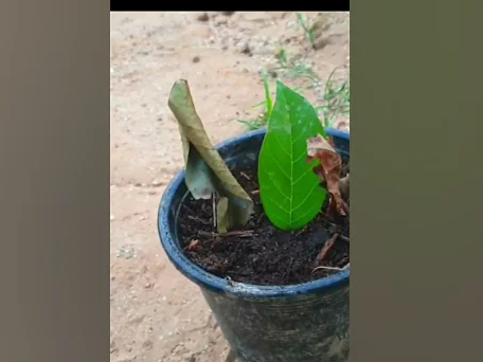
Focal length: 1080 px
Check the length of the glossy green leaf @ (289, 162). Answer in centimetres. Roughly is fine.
~12cm
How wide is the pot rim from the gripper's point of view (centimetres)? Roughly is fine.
~17cm
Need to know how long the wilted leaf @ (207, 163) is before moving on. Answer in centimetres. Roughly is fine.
~13cm
